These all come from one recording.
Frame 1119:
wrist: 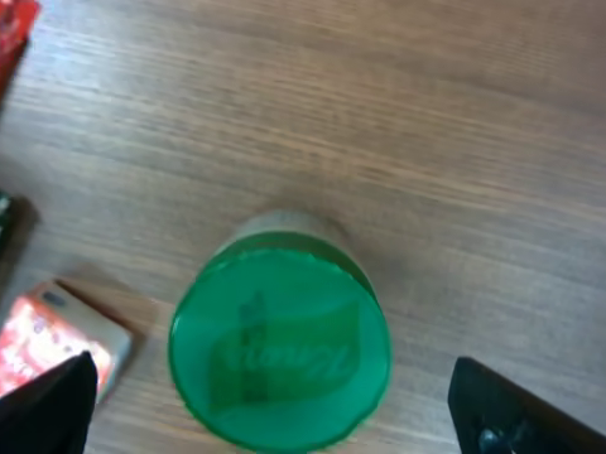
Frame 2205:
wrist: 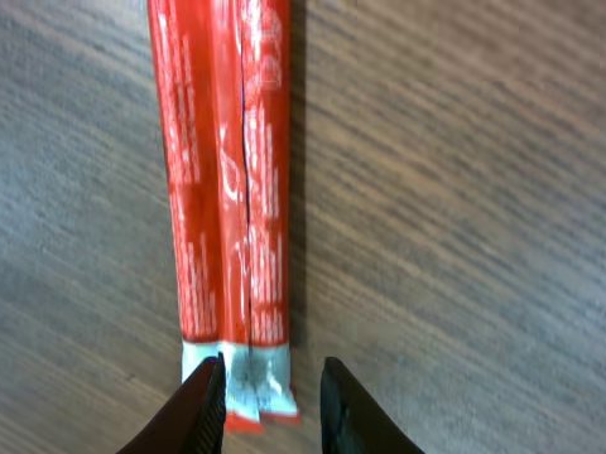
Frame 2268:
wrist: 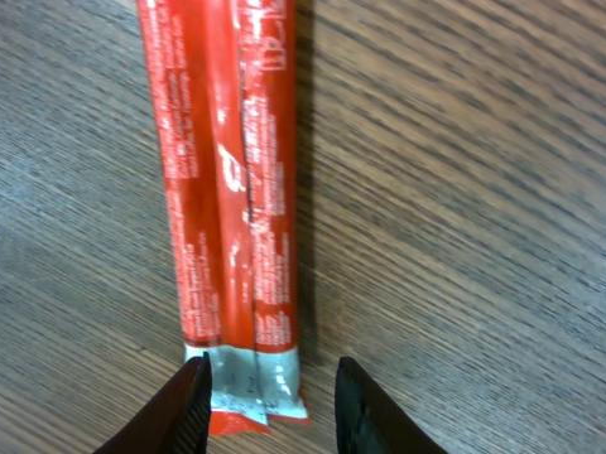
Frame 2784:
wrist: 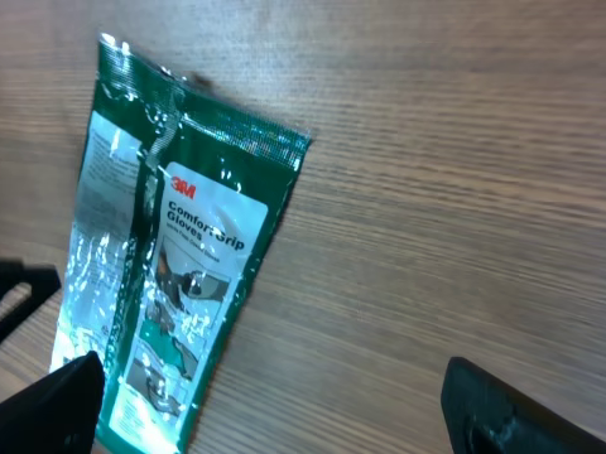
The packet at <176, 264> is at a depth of 0.25 metres.
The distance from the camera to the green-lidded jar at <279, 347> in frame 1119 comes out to 0.11 metres.
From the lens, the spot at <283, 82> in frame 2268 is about 0.08 metres away.
